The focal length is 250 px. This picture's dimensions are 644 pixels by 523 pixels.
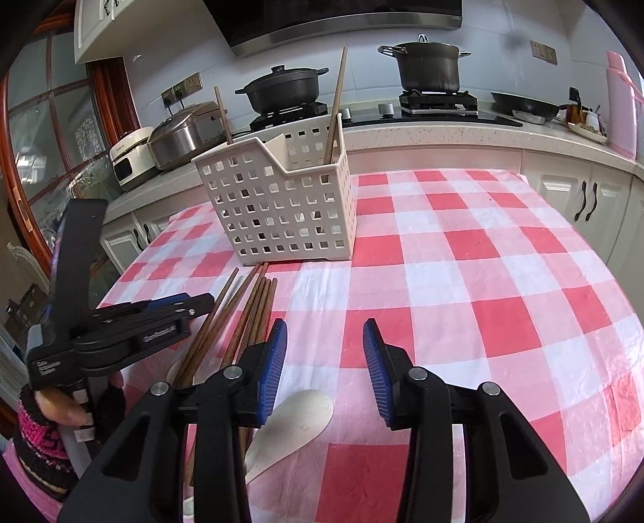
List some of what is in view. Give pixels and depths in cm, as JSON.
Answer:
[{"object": "rice cooker", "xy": [181, 132], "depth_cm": 66.0}, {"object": "white spoon", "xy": [298, 418], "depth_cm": 13.8}]

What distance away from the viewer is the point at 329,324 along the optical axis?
20.7 centimetres

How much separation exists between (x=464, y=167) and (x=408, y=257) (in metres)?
0.337

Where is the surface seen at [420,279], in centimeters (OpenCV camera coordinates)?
(9.3, 1.2, 22.5)

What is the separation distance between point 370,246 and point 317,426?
20.3 cm

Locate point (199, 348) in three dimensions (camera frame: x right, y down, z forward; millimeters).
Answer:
(-114, 75, 200)

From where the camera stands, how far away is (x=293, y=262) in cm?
28.7

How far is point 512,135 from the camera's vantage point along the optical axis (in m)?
0.348

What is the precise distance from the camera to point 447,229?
27.8 cm

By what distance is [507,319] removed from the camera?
0.163 meters

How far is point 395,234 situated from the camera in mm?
290

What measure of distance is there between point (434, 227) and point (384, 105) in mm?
360

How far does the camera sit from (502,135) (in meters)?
0.356

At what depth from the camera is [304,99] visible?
0.605 m

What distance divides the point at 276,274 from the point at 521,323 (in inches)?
9.99

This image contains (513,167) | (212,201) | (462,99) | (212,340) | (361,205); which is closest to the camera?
(212,340)

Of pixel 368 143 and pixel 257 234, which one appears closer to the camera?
pixel 257 234

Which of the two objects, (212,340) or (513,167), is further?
(513,167)
